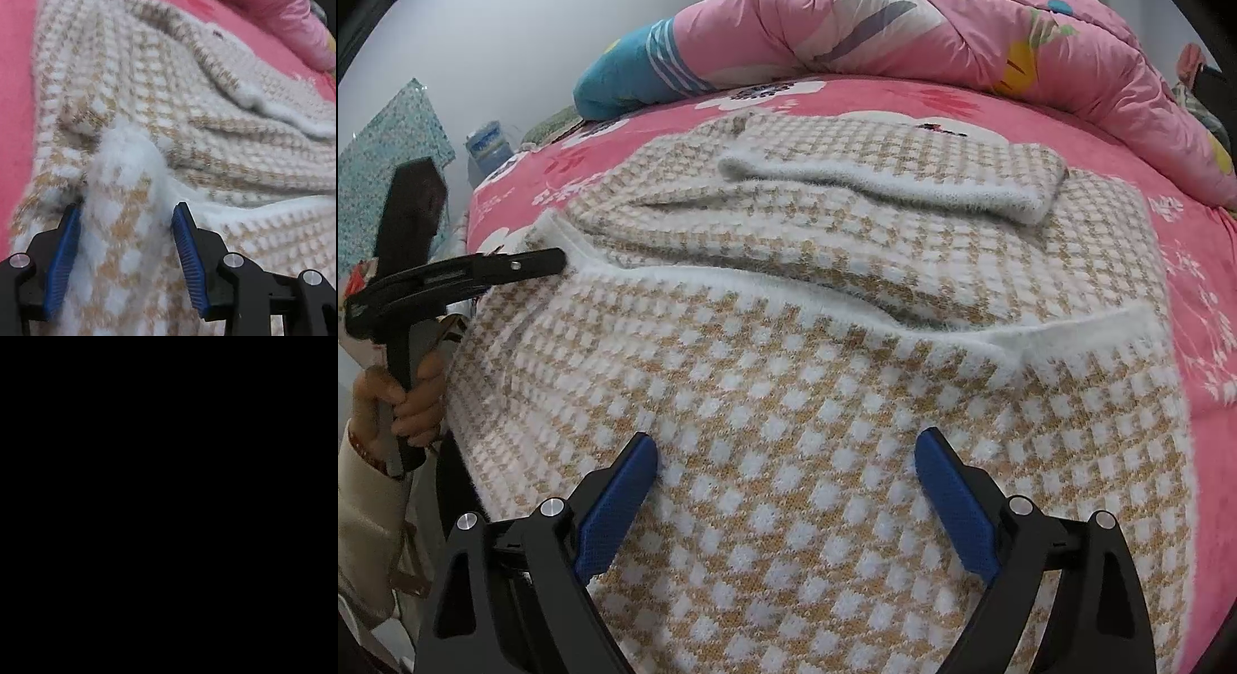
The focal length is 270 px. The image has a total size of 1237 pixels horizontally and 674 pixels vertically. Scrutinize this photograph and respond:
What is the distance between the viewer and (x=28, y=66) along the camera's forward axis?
0.15 metres

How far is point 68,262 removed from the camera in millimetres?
89

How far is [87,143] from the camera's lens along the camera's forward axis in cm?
11.9

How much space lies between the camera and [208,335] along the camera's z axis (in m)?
0.11

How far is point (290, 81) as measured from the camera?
1.040 feet

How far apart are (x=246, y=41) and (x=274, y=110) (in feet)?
1.06

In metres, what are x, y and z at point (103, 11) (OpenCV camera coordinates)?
(-0.044, -0.113, 0.169)

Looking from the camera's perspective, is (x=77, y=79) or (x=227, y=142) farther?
(x=227, y=142)

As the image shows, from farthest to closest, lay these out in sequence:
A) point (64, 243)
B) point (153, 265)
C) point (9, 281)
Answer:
point (153, 265) → point (64, 243) → point (9, 281)

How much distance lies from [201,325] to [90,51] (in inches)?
6.26

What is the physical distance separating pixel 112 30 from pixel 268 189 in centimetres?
14.9

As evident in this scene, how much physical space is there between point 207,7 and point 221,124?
17.78 inches

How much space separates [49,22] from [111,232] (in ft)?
0.50

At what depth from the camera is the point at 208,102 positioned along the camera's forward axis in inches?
7.49

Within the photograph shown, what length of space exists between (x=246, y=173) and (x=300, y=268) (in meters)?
0.08

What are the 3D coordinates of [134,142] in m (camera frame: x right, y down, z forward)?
(-0.015, -0.011, 0.118)

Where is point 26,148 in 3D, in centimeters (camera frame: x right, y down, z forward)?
(-7.2, -0.9, 12.6)

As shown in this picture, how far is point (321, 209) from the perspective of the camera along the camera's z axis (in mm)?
200

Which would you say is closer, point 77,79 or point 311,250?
point 77,79

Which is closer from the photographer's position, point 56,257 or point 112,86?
point 56,257

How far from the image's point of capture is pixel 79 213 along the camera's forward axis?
109 millimetres

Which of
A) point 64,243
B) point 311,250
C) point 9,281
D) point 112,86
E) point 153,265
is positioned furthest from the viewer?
point 311,250

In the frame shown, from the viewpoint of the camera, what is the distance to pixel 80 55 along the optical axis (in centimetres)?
14.7
